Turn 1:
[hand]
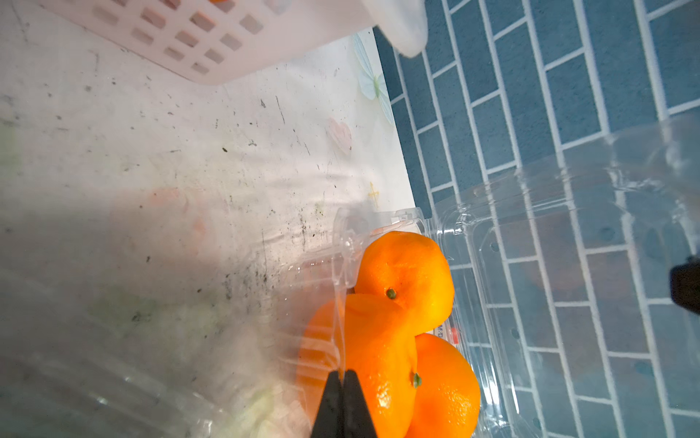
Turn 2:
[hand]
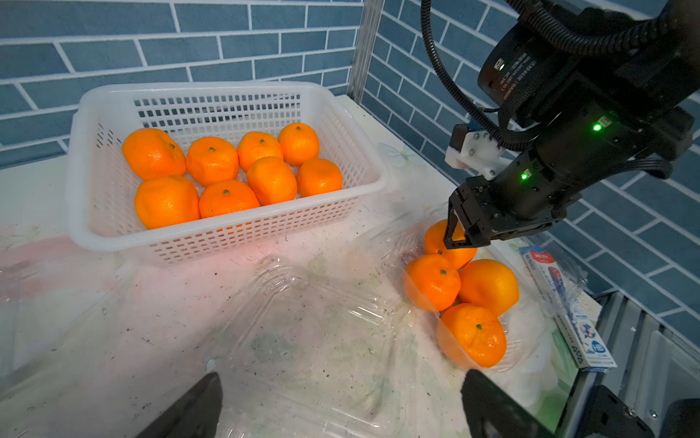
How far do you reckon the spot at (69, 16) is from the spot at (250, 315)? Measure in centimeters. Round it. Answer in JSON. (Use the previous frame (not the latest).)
{"estimate_cm": 13}

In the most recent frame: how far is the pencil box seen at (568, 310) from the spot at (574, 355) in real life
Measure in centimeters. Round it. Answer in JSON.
{"estimate_cm": 6}

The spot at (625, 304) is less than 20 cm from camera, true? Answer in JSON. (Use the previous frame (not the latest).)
{"estimate": false}

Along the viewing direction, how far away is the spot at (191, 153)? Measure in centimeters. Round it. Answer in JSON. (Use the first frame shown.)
{"estimate_cm": 12}

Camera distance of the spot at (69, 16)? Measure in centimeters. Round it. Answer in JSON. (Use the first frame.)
{"estimate_cm": 9}

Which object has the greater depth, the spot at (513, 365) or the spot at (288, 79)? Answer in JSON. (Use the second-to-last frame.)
{"estimate": "spot at (513, 365)"}

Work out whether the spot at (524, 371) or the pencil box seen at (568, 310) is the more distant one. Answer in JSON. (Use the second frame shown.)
{"estimate": "pencil box seen at (568, 310)"}

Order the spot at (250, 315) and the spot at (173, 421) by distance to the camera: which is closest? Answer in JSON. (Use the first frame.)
{"estimate": "spot at (173, 421)"}

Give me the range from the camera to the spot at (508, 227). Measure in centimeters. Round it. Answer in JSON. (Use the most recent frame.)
{"estimate_cm": 24}

